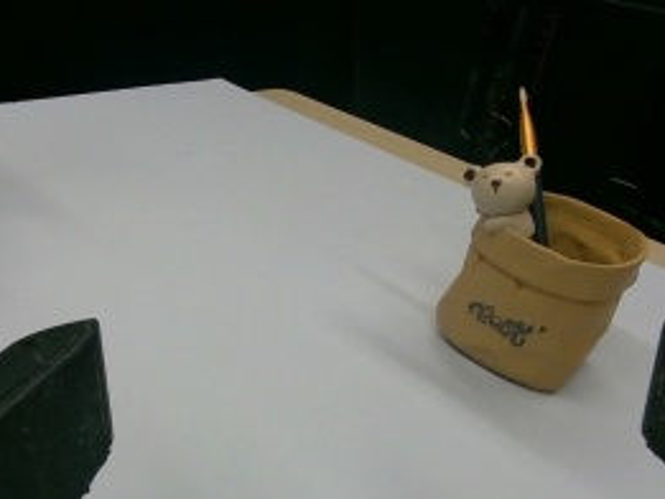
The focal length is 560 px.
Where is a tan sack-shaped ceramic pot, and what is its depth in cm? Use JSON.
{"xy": [528, 301], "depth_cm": 25.4}
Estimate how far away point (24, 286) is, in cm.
31.0
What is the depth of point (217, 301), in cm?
31.6
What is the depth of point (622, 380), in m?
0.293
